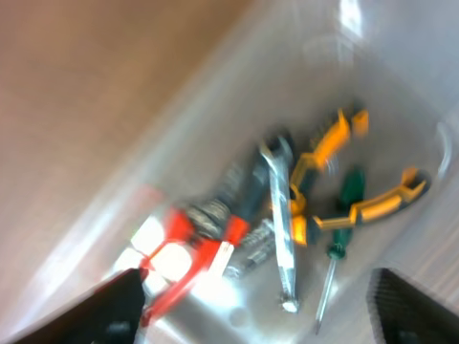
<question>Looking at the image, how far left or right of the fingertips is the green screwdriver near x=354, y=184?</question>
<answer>right 74 mm</answer>
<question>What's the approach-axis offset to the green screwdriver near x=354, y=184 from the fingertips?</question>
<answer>150 mm</answer>
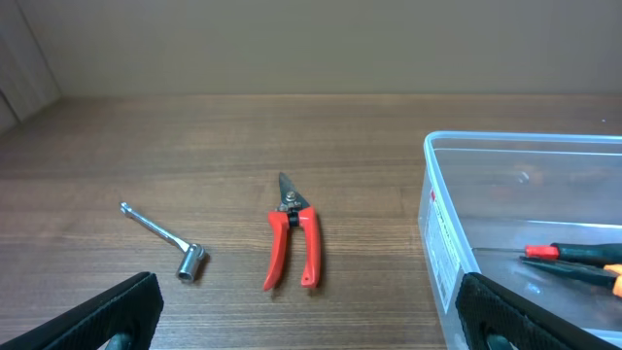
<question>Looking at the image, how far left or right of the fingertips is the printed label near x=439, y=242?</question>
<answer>right 90 mm</answer>
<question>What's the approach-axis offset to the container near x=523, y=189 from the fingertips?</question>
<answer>204 mm</answer>
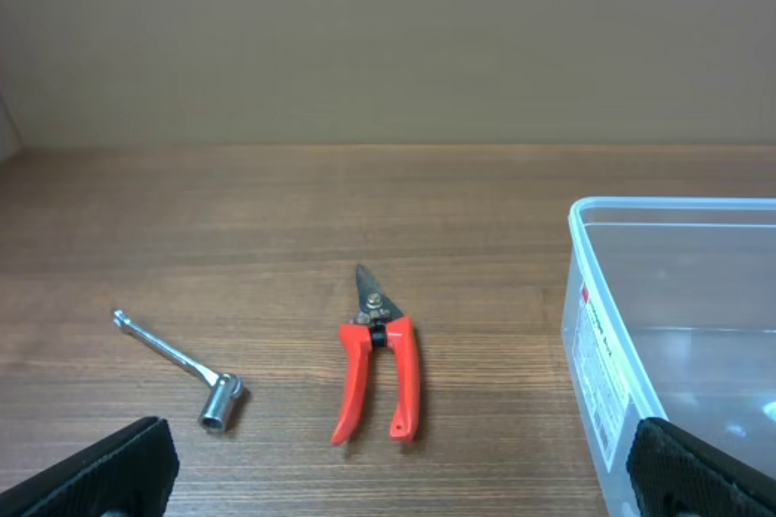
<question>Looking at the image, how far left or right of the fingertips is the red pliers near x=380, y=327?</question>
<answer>left 19 mm</answer>
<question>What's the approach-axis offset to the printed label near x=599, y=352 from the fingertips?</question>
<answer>111 mm</answer>
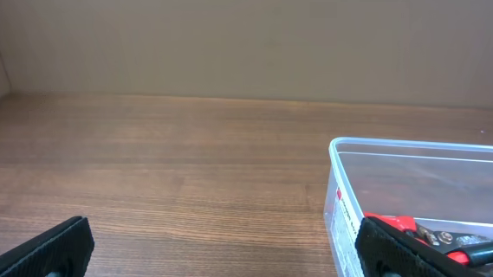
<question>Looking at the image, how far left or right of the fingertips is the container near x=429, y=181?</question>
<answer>right 220 mm</answer>
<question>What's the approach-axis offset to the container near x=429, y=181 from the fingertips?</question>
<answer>178 mm</answer>
